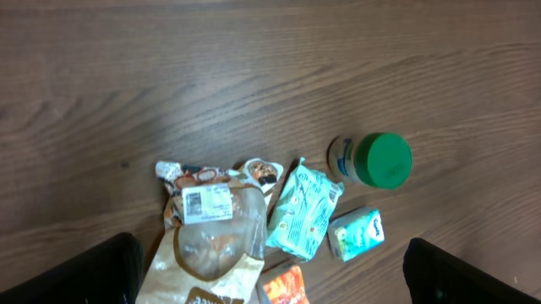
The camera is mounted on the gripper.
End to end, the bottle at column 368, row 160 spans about 10.2 centimeters.
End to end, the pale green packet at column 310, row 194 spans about 10.7 centimeters.
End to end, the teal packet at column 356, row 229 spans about 7.9 centimeters.
